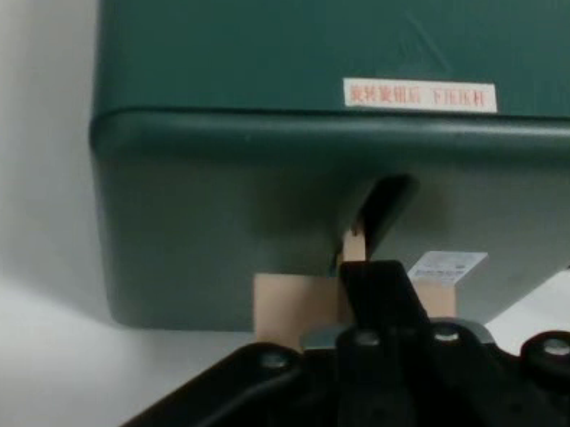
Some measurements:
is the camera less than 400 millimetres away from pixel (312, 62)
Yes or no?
yes

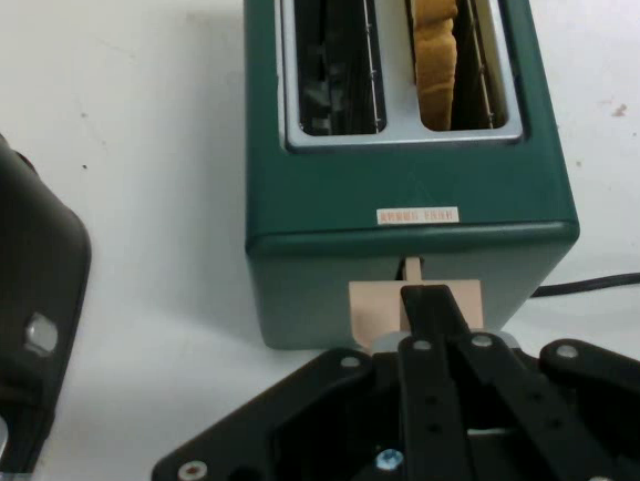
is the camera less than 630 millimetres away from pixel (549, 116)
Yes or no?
yes

